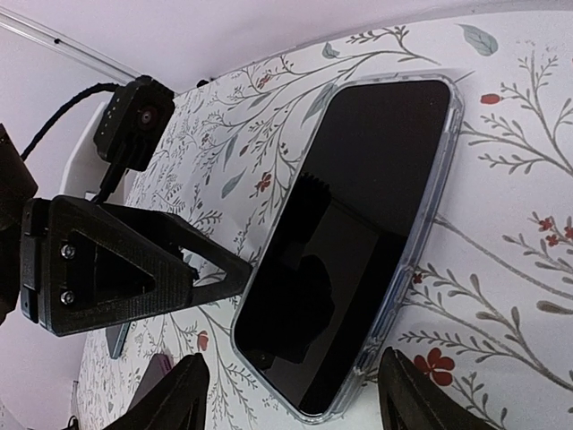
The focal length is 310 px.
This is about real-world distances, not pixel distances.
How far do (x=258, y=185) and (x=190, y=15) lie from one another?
22.7 cm

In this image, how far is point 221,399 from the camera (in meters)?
0.154

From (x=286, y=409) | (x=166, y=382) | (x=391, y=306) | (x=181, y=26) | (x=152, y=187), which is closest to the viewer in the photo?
(x=166, y=382)

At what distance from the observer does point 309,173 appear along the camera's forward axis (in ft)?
0.480

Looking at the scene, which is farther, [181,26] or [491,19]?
[181,26]

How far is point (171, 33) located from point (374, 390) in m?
0.415

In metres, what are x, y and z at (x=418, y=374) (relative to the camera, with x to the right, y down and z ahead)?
(0.037, 0.046, 0.073)

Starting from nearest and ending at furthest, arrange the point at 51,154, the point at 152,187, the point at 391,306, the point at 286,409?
the point at 391,306, the point at 286,409, the point at 152,187, the point at 51,154

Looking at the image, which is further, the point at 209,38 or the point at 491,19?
the point at 209,38

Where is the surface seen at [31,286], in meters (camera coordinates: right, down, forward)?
(-0.125, 0.036, 0.110)

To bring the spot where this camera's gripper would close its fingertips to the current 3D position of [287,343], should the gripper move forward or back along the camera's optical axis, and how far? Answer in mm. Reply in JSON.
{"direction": "forward", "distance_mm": 26}

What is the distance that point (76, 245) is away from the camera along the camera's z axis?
0.378 ft

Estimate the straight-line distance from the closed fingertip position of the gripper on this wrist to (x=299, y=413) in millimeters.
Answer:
28

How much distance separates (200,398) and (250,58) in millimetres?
340

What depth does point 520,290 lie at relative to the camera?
2.85 inches

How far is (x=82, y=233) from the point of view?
112mm

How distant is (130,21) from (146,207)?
26.1 centimetres

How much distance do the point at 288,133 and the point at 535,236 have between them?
15.2 centimetres

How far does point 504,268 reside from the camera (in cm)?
7.9

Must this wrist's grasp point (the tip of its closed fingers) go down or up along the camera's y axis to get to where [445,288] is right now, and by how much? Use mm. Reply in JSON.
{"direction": "up", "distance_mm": 27}

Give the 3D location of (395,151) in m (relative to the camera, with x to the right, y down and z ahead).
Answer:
(0.042, -0.024, 0.114)

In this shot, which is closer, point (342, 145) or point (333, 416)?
point (333, 416)

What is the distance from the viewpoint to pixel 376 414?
91 mm

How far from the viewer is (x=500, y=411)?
6.2 cm

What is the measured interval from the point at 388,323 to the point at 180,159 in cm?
31.4

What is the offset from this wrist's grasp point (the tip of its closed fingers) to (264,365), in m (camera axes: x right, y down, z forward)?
(-0.012, 0.015, 0.031)

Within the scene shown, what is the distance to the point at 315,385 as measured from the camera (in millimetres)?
103
